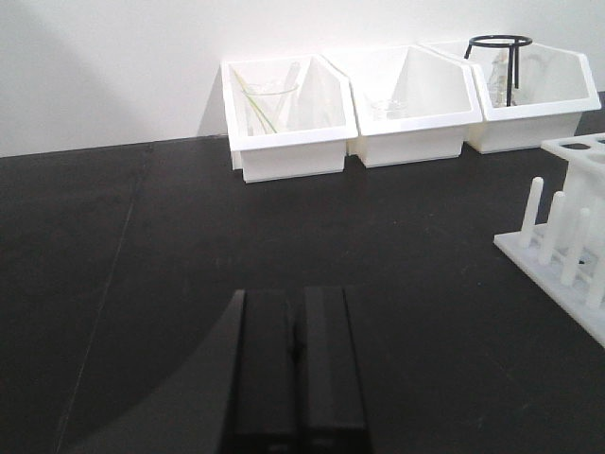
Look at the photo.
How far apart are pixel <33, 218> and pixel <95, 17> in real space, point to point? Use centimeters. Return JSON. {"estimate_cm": 31.7}
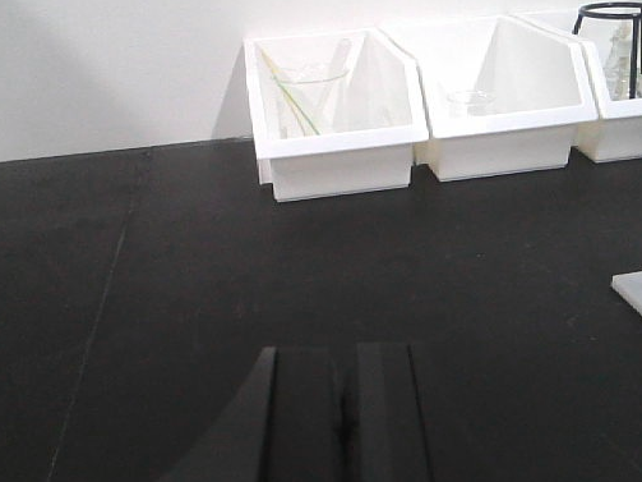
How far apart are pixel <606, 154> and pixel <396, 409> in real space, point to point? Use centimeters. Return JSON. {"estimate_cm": 60.3}
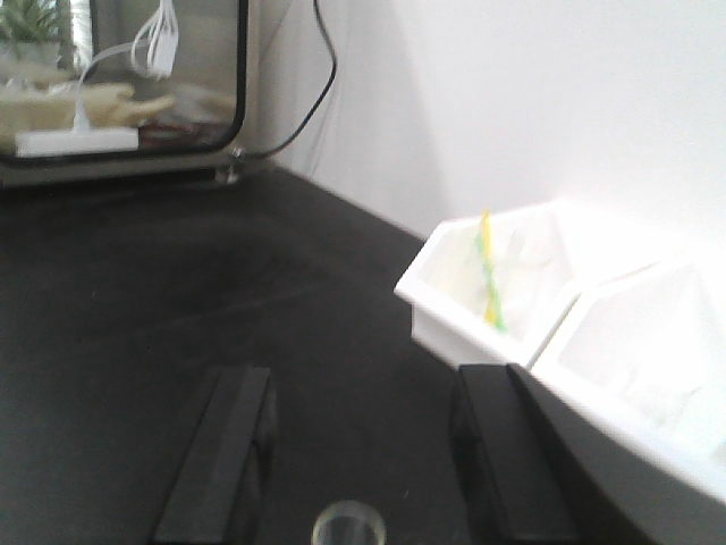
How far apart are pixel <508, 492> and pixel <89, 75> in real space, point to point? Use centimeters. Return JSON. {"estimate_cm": 94.4}
